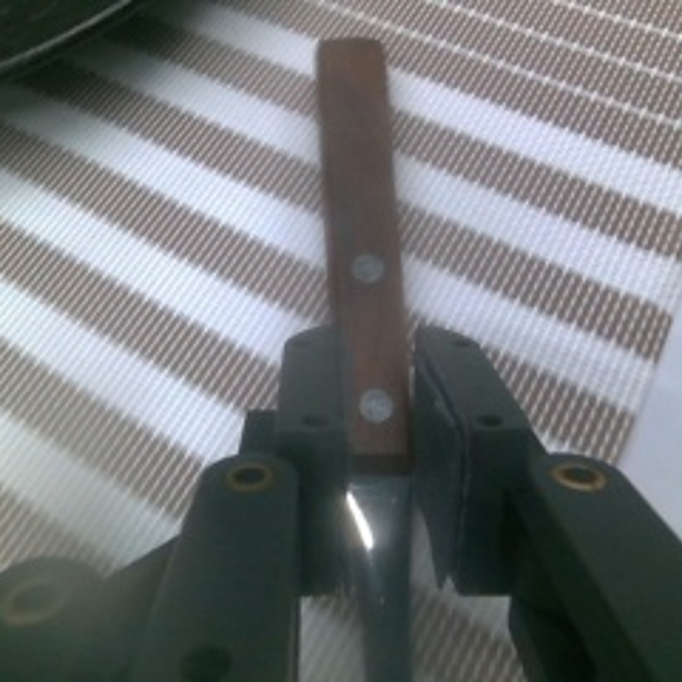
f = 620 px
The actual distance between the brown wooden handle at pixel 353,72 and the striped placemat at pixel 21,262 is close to 8.1 cm.
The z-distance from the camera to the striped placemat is 13.4 cm.
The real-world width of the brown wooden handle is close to 1.2 cm.
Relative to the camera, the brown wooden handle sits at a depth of 12.4 cm.
